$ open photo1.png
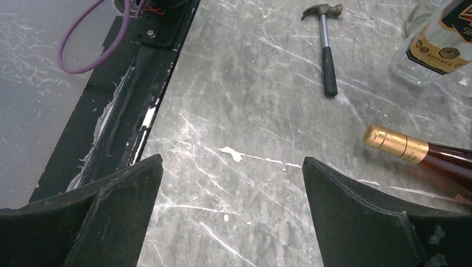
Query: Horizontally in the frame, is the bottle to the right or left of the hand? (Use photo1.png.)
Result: right
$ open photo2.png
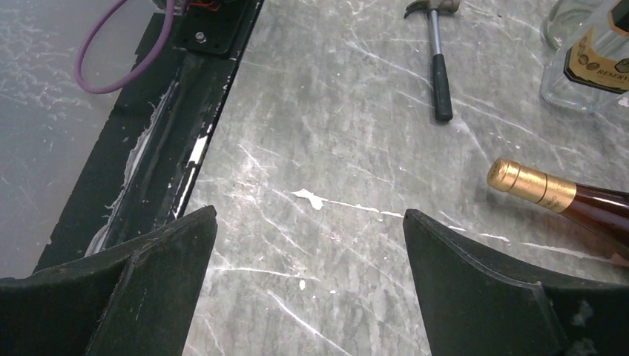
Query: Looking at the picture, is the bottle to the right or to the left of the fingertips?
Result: right
